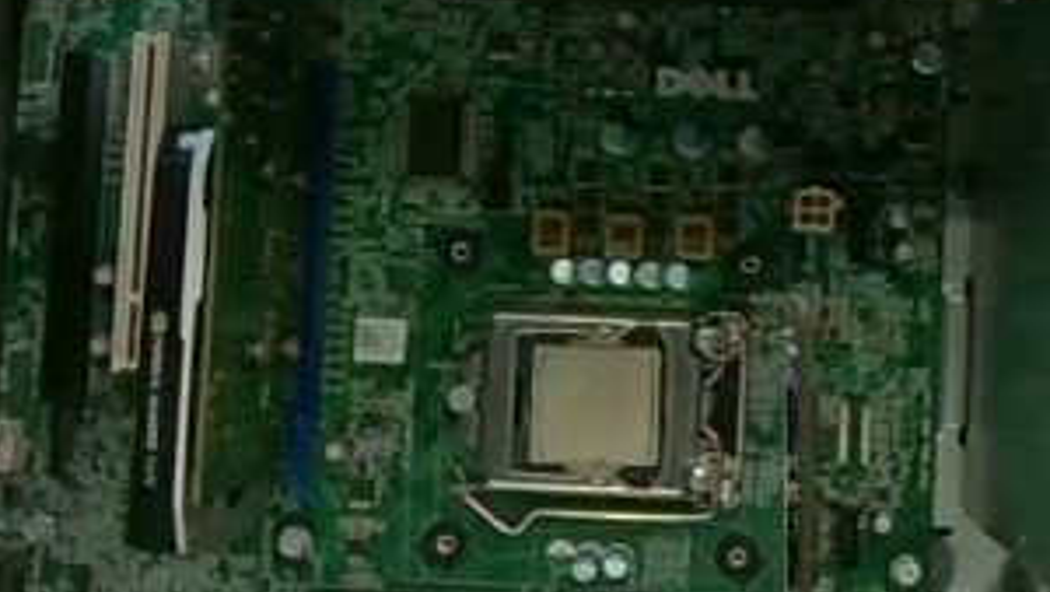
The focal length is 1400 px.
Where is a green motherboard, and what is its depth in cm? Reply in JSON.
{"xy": [418, 306], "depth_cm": 35.9}
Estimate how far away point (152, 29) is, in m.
0.363
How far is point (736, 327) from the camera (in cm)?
35.5
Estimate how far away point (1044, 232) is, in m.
0.283
